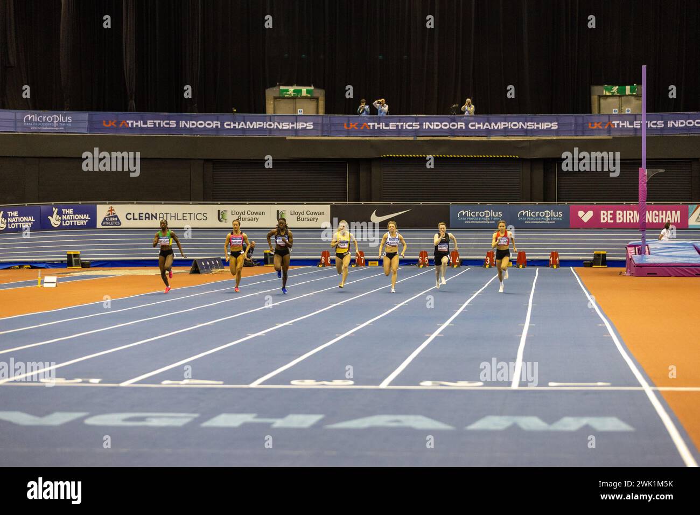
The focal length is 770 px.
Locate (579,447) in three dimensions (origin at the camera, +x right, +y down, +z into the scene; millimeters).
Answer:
(1772, 1473, 5934)

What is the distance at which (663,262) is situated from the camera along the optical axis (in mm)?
28797

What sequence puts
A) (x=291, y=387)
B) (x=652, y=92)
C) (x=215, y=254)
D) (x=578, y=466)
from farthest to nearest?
(x=652, y=92) → (x=215, y=254) → (x=291, y=387) → (x=578, y=466)

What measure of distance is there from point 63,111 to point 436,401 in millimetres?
36304

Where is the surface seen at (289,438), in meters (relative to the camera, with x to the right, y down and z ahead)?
(-0.50, 1.48, 6.27)

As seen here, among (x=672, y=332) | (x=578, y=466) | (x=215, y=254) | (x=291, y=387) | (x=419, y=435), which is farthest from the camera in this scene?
(x=215, y=254)

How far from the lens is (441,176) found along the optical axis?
41188 mm

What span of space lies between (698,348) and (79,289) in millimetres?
18118

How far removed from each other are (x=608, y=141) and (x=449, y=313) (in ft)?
88.5

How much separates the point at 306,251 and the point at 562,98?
18523 millimetres

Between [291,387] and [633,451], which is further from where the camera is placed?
[291,387]

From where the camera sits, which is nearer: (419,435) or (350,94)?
(419,435)

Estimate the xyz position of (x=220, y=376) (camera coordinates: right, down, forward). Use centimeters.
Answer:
(-153, 141, 908)

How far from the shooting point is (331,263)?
37.4 metres

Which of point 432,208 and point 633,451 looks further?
point 432,208

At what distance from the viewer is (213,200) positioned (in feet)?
136

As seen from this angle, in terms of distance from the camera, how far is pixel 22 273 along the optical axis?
32438mm

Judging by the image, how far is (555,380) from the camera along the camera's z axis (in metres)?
8.78

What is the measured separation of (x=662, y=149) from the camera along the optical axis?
39438 mm

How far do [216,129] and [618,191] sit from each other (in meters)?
21.6

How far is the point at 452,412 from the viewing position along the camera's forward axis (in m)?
7.24

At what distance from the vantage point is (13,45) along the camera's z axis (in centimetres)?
4088

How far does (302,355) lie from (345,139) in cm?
3083
